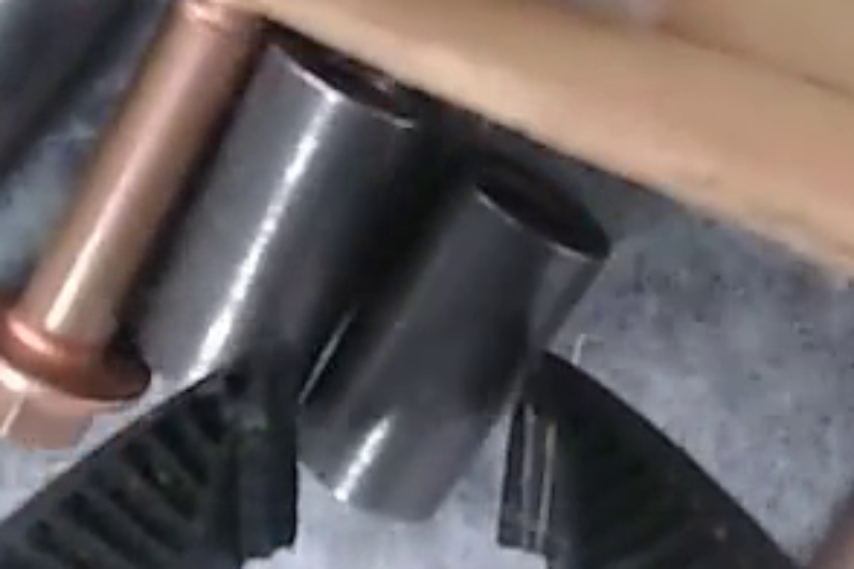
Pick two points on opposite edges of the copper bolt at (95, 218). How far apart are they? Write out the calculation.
Real size ~ 4.4 cm
Edge pixels: (20, 444), (157, 33)
Apparent size = sqrt((157 - 20)**2 + (444 - 33)**2) = 433 px
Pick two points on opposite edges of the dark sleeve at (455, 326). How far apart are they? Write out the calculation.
Real size ~ 4.0 cm
Edge pixels: (338, 498), (552, 184)
Apparent size = sqrt((552 - 338)**2 + (498 - 184)**2) = 380 px
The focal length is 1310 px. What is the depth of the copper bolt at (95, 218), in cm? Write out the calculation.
Depth = focal length * real size / apparent size = 1310 * 4.4 / 433 = 13.3 cm
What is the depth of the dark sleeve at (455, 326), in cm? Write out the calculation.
Depth = focal length * real size / apparent size = 1310 * 4.0 / 380 = 13.8 cm
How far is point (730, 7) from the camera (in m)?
0.134
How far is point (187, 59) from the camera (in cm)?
13.1
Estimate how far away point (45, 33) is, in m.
0.129
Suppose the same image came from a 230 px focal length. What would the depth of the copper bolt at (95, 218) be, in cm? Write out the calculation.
Depth = focal length * real size / apparent size = 230 * 4.4 / 433 = 2.3 cm
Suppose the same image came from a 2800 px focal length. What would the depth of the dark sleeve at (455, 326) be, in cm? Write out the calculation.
Depth = focal length * real size / apparent size = 2800 * 4.0 / 380 = 29.5 cm
